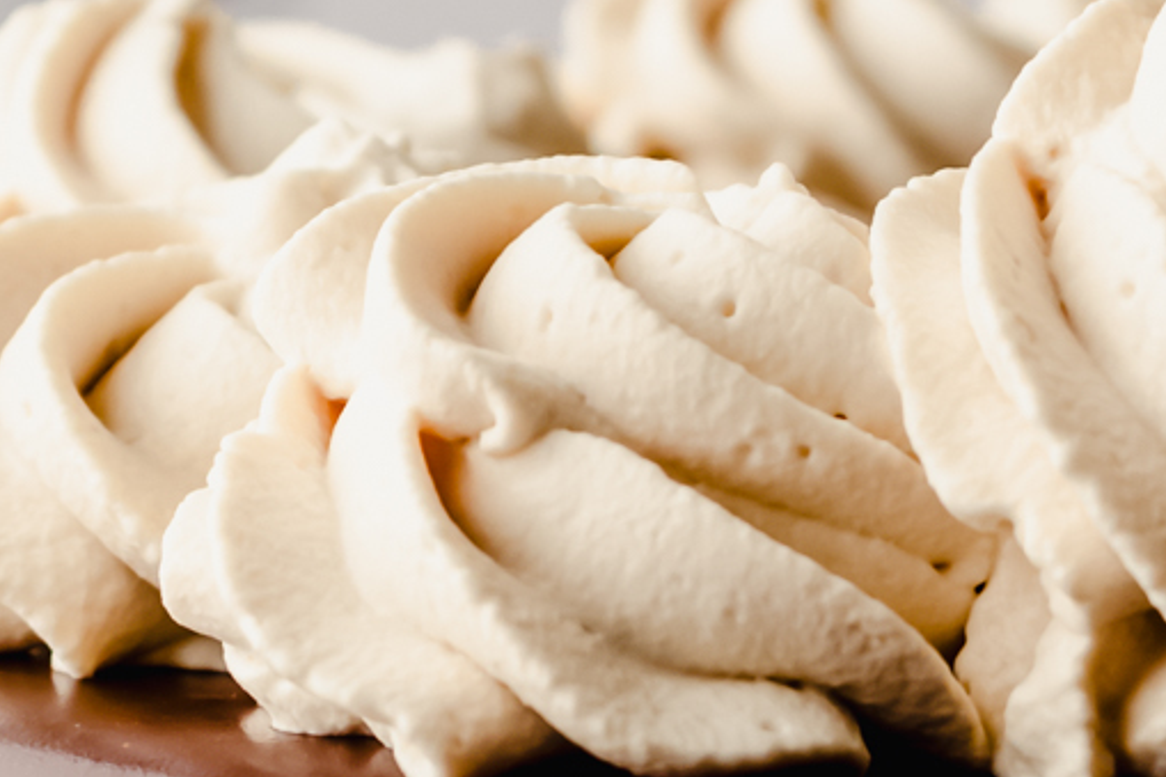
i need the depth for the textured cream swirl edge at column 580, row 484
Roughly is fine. 39 centimetres.
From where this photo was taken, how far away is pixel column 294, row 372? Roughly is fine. 40 centimetres.
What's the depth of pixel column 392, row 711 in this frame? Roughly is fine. 38 centimetres.
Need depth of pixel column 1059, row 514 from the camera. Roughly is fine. 38 centimetres.
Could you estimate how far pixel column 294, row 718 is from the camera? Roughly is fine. 39 centimetres.
